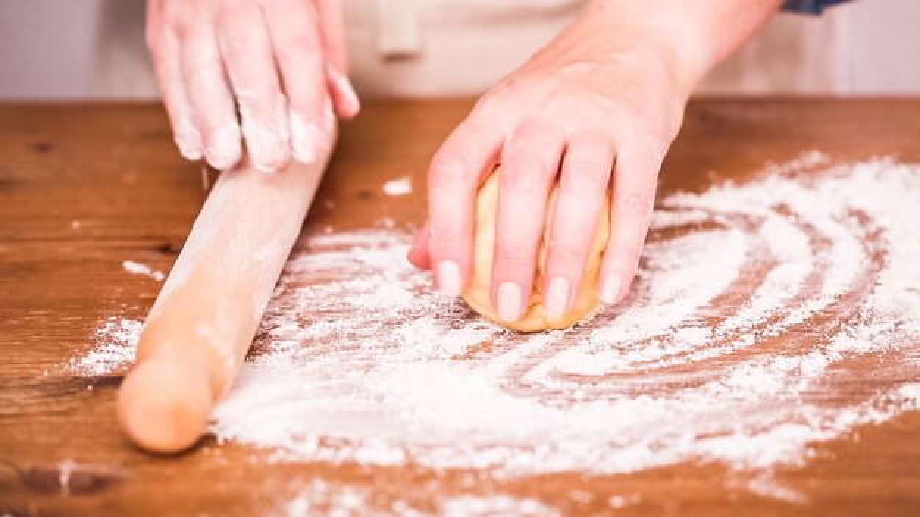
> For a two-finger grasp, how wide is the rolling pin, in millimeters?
about 48 mm
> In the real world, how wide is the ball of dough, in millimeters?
about 83 mm
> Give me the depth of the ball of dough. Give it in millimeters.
about 745 mm
